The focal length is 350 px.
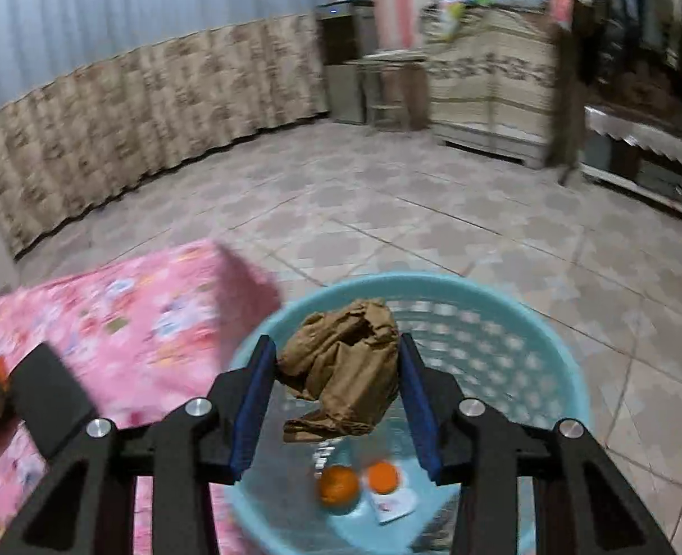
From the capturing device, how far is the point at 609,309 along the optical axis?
82.3cm

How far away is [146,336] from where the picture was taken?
29.6cm

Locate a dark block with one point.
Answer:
(51, 396)

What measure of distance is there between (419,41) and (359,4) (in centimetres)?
54.1

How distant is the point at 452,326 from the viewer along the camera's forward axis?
301mm

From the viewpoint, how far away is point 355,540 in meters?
0.31

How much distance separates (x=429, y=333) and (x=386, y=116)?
8.123 feet

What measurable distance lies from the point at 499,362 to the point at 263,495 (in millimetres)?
218

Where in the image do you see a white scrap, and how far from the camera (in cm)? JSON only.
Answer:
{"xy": [394, 501], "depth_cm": 34.0}

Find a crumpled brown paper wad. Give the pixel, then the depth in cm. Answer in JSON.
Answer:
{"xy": [342, 366], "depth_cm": 10.8}

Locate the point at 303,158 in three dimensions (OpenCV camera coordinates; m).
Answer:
(-0.232, -0.725, 2.030)

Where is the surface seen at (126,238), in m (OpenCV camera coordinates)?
(-1.096, -0.183, 1.515)

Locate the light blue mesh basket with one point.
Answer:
(545, 360)

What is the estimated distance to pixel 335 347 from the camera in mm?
111

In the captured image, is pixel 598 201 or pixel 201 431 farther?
pixel 598 201

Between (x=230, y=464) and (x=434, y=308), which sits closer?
(x=230, y=464)

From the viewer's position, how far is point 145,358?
274 millimetres

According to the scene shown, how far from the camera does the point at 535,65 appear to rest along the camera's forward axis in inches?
50.15

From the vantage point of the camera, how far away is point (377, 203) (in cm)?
145.6
